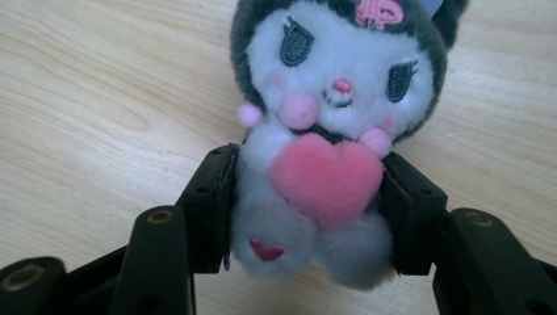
The distance between the lens and the spot at pixel [419, 141] is 12.9 centimetres.
The plush toy near [335, 124] has a depth from the camera of 7.7 centimetres.
Along the camera's viewing axis, the pink heart near [326, 177] is 7.3 centimetres out.
Measured from the camera, the spot at pixel [159, 97] is 13.7 centimetres away.
From the viewpoint of this photo, the spot at pixel [272, 133] is 7.8 centimetres away.
In this image, the depth of the spot at pixel [221, 33] is roughly 13.3 centimetres.
